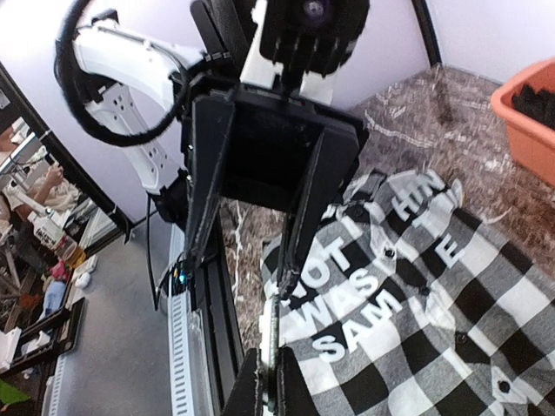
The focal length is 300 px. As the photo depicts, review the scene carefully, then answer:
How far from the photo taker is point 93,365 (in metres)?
0.45

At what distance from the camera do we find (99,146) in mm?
645

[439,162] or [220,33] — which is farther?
[439,162]

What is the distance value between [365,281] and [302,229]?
0.24 m

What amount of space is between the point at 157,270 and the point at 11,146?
591 millimetres

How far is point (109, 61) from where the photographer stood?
272mm

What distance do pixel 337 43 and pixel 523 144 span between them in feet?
1.26

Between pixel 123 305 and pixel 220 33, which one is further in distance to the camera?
pixel 123 305

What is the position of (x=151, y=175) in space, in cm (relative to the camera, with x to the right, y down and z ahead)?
(-20.6, -5.4, 46.0)

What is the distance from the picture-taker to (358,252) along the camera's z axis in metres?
0.35

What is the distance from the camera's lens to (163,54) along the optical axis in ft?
0.85

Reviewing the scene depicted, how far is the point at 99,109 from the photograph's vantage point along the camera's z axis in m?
0.36

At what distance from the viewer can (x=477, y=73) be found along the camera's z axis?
0.60m

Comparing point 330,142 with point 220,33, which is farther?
point 220,33

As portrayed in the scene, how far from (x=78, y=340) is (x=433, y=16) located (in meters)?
1.20

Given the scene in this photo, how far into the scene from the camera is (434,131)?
1.647 ft

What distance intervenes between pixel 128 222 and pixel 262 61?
748 mm

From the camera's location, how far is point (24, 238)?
2445 millimetres

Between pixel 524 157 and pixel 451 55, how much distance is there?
0.49 meters

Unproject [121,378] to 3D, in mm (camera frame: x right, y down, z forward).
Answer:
(-265, 291, 404)

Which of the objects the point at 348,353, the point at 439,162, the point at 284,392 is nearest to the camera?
the point at 284,392

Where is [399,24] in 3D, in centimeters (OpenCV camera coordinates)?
(33.4, -49.4, 65.9)

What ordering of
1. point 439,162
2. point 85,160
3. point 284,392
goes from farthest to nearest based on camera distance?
point 85,160 > point 439,162 > point 284,392
